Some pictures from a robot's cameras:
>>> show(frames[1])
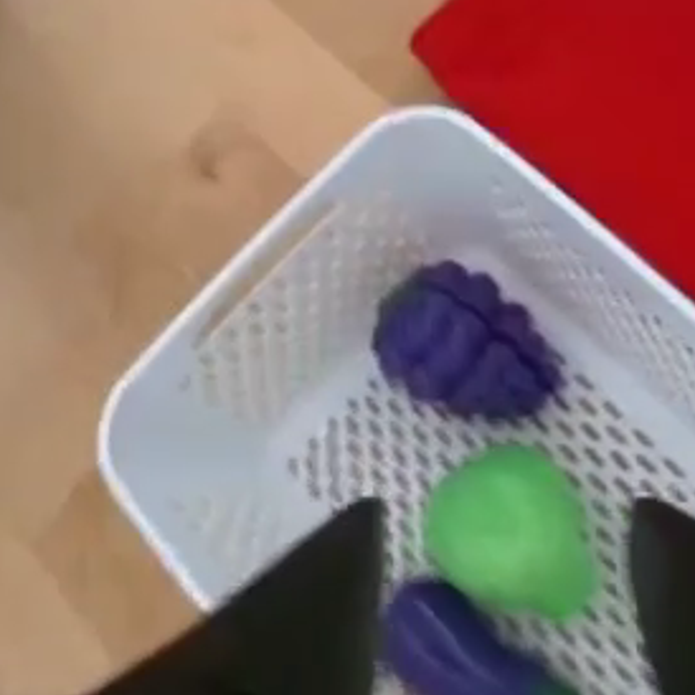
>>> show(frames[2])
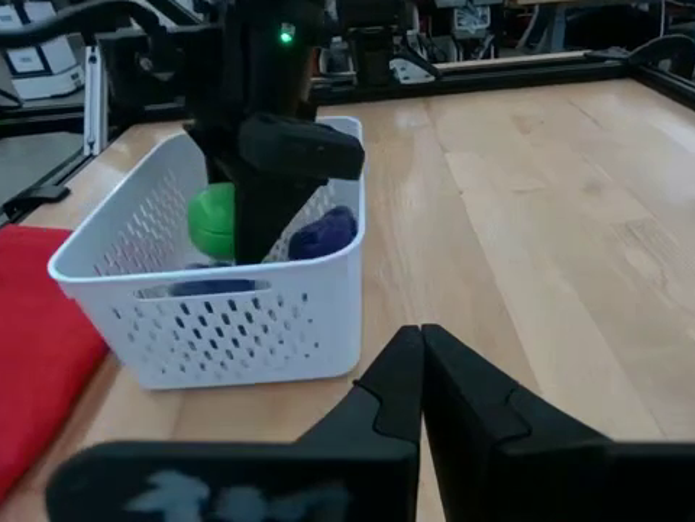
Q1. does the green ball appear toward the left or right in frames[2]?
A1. Left

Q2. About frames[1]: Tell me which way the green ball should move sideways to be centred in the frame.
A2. Left

